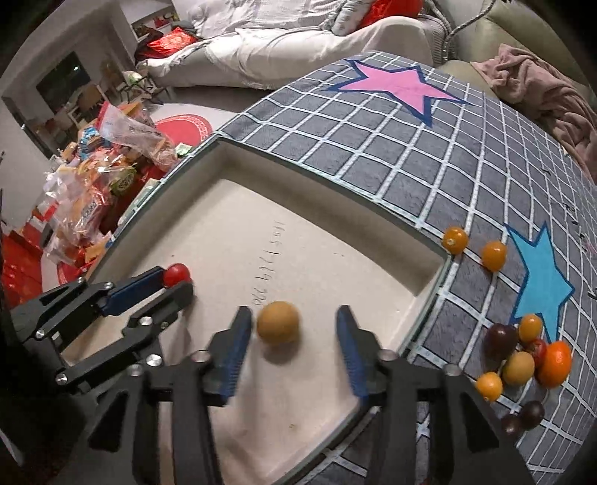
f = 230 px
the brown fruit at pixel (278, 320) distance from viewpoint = 12 centimeters
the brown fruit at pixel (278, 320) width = 2 centimeters
